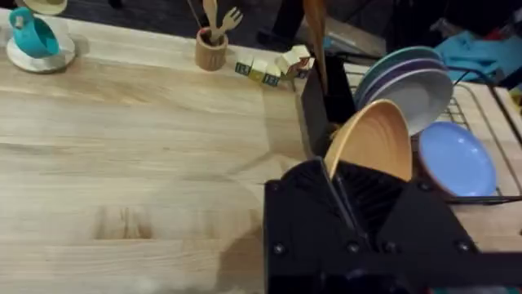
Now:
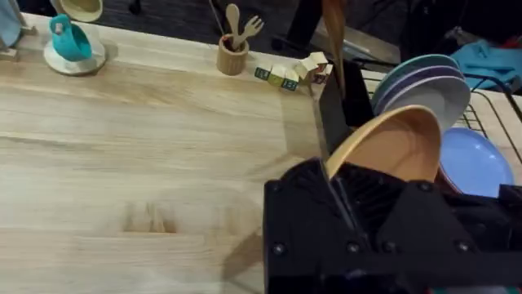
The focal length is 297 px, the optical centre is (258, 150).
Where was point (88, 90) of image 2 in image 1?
[56, 88]
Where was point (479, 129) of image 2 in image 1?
[462, 122]
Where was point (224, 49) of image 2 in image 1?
[202, 43]
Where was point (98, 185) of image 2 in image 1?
[67, 190]
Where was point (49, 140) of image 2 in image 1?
[13, 144]
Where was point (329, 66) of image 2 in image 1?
[312, 60]
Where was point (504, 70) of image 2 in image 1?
[487, 62]
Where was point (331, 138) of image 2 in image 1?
[314, 135]
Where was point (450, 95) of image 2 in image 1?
[434, 88]
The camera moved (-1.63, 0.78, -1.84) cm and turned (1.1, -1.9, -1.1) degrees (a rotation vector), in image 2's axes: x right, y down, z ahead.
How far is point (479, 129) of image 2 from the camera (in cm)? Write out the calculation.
In image 1: (462, 122)
Lens distortion: small
With the camera's turn undone = (462, 122) rotated by (-1.1, 1.9, 1.1) degrees = (477, 131)
Shift in x = 477 - 479 = -2 px, too small to triangulate
Depth by eye ≈ 72.7 cm
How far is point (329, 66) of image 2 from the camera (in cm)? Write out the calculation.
In image 1: (312, 60)
Lens distortion: small
With the camera's turn undone = (312, 60) rotated by (-1.1, 1.9, 1.1) degrees = (324, 67)
Shift in x = 324 - 329 = -5 px, too small to triangulate
Depth by eye ≈ 67.1 cm
